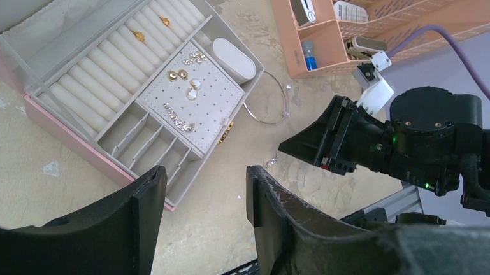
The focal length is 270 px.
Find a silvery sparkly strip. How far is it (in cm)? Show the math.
Pixel: (187, 128)
Endpoints: (167, 111), (192, 130)
Span in pixels = sqrt((192 - 167)**2 + (130 - 111)**2) = 31 px
Real span ~ 3.5 cm
Depth = focal length * real span / span in pixels = 270 * 3.5 / 31 = 30.5 cm
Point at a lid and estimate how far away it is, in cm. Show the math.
Pixel: (228, 53)
Endpoints: (213, 41), (254, 76)
Span in pixels = sqrt((254 - 213)**2 + (76 - 41)**2) = 54 px
Real span ~ 7.0 cm
Depth = focal length * real span / span in pixels = 270 * 7.0 / 54 = 35.0 cm
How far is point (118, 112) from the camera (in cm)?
26.6
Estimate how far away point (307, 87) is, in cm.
56.3
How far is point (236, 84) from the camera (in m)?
0.356
